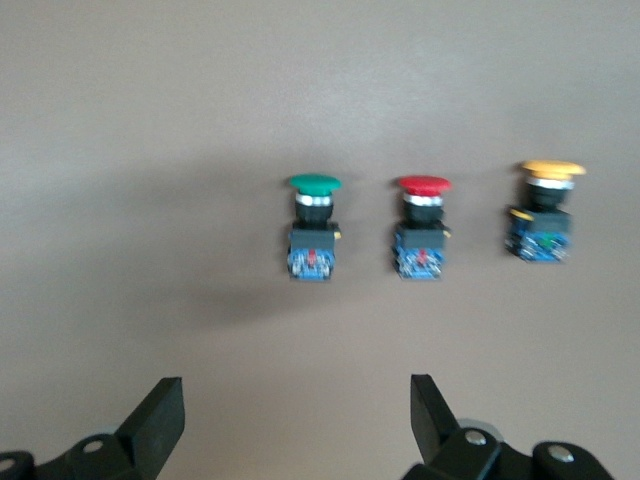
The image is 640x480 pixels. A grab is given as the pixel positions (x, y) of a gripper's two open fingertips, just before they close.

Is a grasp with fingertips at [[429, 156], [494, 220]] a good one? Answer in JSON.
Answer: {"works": false, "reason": "slips"}

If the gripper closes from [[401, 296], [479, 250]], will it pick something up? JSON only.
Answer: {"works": false, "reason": "slips"}

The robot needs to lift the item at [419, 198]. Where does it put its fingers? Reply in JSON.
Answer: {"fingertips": [[382, 224], [454, 224]]}

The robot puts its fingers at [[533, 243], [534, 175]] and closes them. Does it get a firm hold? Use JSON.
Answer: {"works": false, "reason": "too_narrow"}

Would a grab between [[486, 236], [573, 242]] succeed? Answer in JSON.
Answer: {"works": true}

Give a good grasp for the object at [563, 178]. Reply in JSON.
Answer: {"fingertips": [[494, 197], [576, 218]]}

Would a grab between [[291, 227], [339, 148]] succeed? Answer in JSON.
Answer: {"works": false, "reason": "finger_hits_object"}

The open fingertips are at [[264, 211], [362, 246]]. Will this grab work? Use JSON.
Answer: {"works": true}

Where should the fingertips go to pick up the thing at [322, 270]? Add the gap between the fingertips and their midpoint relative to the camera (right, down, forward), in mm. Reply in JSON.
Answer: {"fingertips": [[276, 223], [351, 226]], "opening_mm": 59, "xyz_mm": [-7, -13, 305]}

